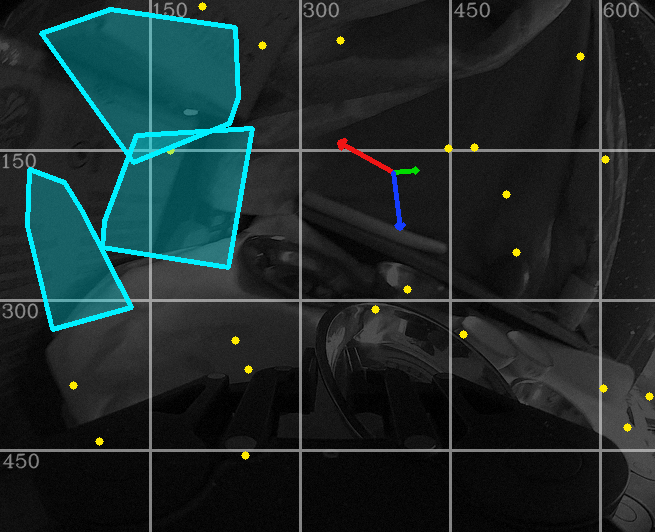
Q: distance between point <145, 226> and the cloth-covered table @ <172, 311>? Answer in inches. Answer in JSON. {"estimate_in": 3.3}
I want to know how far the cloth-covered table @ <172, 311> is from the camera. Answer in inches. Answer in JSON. {"estimate_in": 7.1}
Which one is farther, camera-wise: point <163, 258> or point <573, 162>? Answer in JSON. {"estimate": "point <573, 162>"}
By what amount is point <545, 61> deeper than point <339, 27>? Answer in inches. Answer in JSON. {"estimate_in": 3.4}
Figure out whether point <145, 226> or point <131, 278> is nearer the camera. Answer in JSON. {"estimate": "point <131, 278>"}
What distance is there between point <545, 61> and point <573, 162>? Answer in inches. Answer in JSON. {"estimate_in": 7.2}
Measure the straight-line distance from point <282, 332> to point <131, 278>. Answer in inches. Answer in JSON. {"estimate_in": 4.8}
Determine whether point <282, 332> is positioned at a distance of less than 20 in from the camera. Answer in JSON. {"estimate": true}
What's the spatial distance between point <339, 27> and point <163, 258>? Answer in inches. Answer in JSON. {"estimate_in": 10.6}
